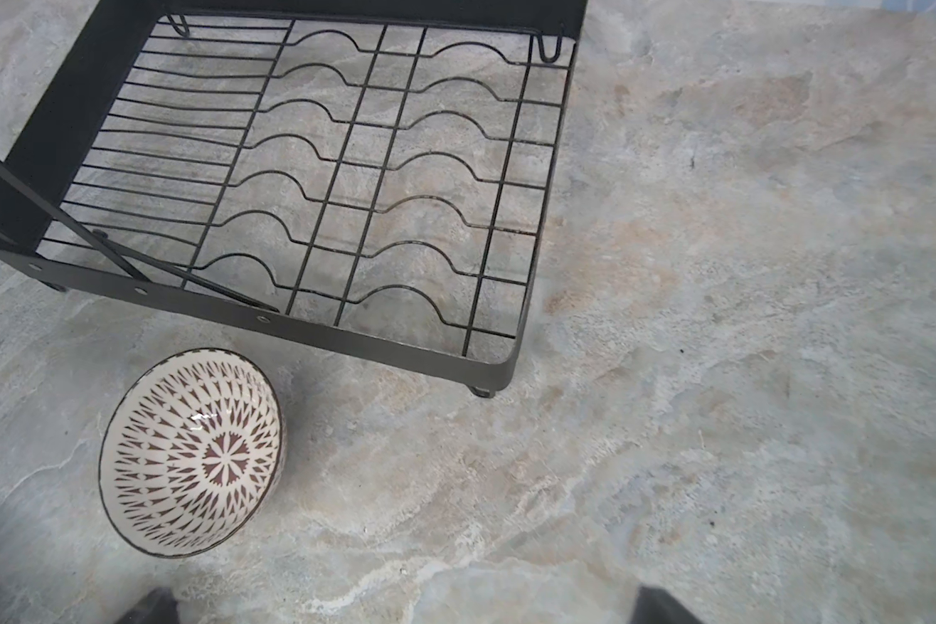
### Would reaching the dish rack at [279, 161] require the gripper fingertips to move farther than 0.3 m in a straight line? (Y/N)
Y.

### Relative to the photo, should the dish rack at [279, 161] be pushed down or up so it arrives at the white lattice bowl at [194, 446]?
Down.

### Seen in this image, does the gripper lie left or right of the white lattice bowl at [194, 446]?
Right.

